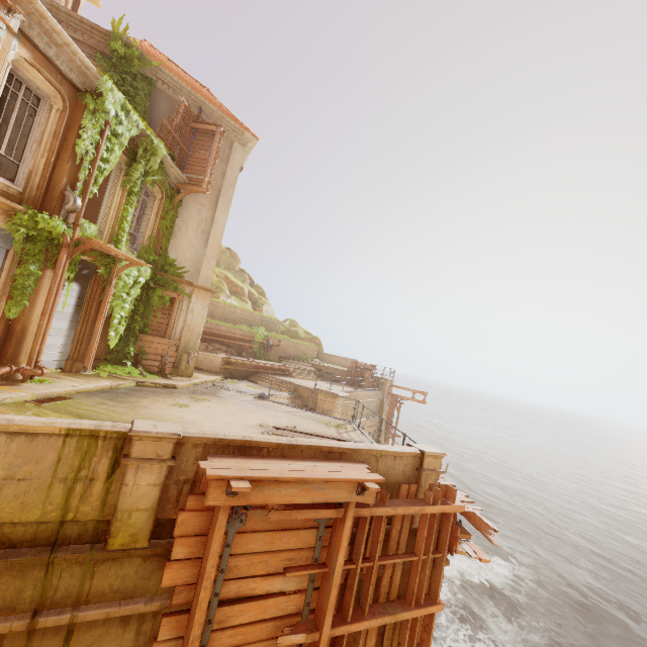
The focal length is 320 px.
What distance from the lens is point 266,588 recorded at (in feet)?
16.0

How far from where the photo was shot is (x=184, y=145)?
14711 mm

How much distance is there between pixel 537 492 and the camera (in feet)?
123

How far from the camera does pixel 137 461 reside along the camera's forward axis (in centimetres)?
417

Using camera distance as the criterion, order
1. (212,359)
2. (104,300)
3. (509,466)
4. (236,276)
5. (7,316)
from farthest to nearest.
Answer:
1. (509,466)
2. (236,276)
3. (212,359)
4. (104,300)
5. (7,316)

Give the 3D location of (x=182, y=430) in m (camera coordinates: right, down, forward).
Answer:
(-2.03, 1.53, 4.65)

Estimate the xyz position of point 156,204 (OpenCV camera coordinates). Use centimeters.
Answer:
(-733, -520, 1417)

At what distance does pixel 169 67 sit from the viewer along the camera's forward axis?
14445mm

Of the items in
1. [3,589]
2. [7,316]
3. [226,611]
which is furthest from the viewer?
[7,316]

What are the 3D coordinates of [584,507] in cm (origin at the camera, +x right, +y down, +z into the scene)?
(2878, 2032, 3562)

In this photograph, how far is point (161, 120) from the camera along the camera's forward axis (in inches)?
564

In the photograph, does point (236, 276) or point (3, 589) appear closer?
point (3, 589)

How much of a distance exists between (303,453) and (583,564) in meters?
29.0

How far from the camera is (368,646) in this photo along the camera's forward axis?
5828 mm

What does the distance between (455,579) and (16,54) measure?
84.4 feet

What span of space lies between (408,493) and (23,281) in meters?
11.0

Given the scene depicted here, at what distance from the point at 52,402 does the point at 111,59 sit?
13225 millimetres

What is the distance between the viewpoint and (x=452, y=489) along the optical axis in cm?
652

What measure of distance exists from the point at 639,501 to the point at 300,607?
200 feet

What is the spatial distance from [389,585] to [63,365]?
1195cm

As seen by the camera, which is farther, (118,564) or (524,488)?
(524,488)

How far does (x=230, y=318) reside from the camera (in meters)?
24.3

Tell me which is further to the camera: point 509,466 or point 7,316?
point 509,466
